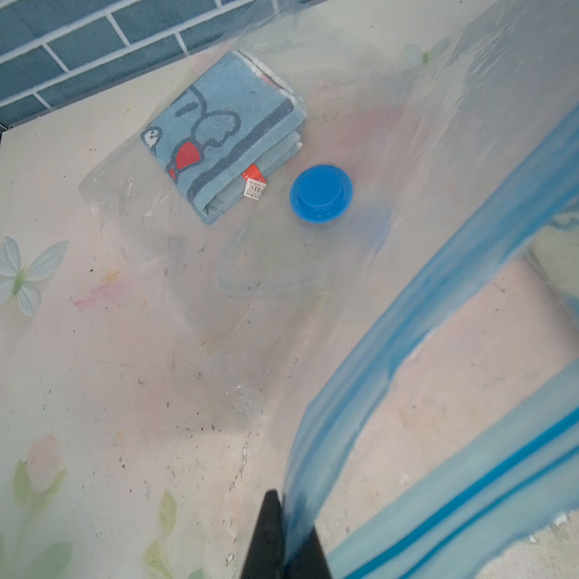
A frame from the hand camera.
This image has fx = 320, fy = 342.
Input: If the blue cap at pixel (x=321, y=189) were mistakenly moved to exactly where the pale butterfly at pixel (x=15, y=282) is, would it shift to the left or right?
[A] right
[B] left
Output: B
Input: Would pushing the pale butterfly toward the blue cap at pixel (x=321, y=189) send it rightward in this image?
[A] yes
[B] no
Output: A
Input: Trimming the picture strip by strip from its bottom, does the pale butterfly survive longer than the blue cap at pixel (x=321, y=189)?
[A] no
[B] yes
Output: A
